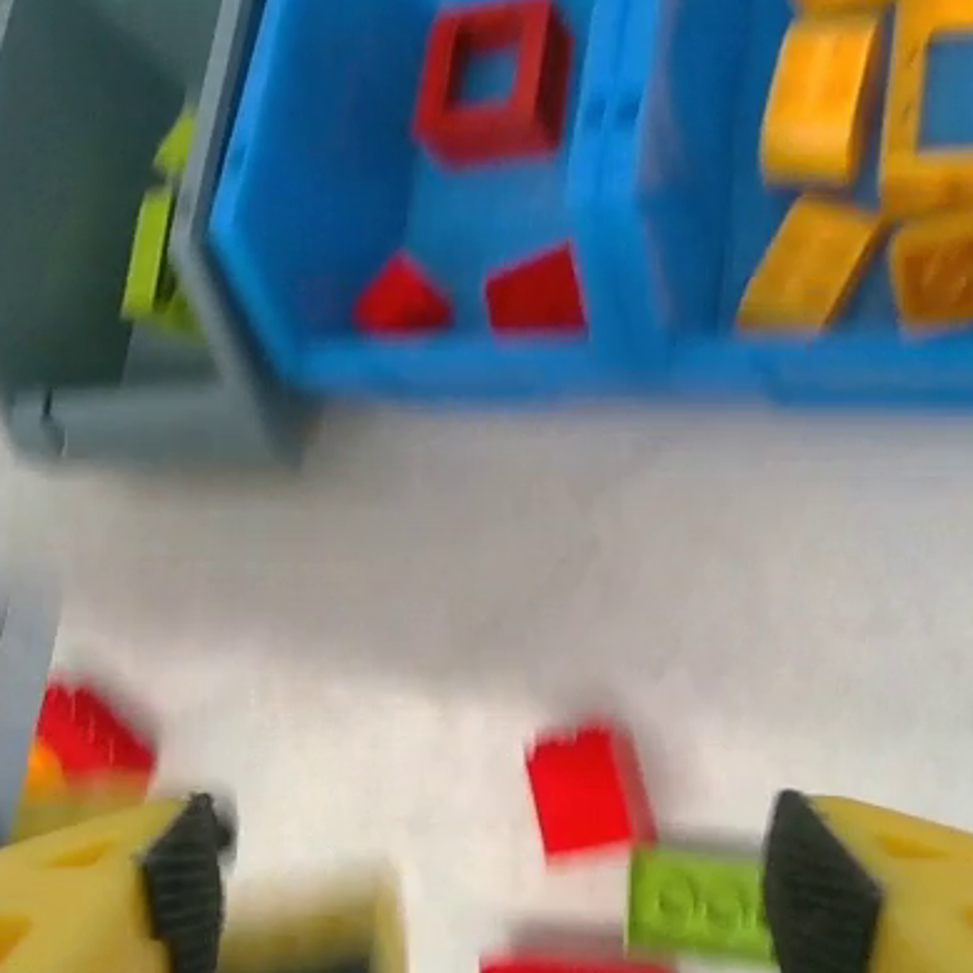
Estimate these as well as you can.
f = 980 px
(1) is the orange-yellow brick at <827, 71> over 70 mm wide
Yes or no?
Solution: No.
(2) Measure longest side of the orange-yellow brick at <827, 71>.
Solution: 62 mm.
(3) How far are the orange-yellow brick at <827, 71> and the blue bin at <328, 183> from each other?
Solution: 199 mm.
